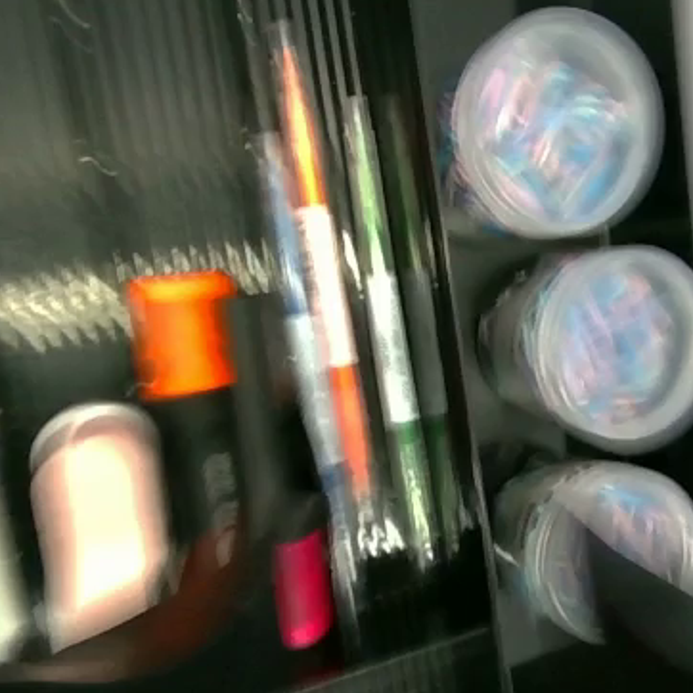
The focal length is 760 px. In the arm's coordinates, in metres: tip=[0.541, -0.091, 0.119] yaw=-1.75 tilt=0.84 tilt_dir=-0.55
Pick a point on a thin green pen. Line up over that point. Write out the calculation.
Thin green pen: at (406, 439)
Where the gripper would land: (326, 432)
Gap right in the picture ≈ 0.028 m
Gap up in the picture ≈ -0.005 m
Picture right, in the arm's axes = (cos(yaw), sin(yaw)) = (cos(-1.75), sin(-1.75)) = (-0.178, -0.984)
Picture up, in the arm's axes = (-sin(yaw), cos(yaw)) = (0.984, -0.178)
Move = gap right · picture right + gap up · picture up = 0.028 · (-0.178, -0.984) + (-0.005) · (0.984, -0.178) = (-0.010, -0.027) m
Target = tip + move = (0.541, -0.091) + (-0.010, -0.027) = (0.531, -0.118) m
Length of the move = √((-0.010)² + (-0.027)²) = 0.029 m
Lined up before the move (within 0.02 m)? 0.029 ≥ 0.02, so no
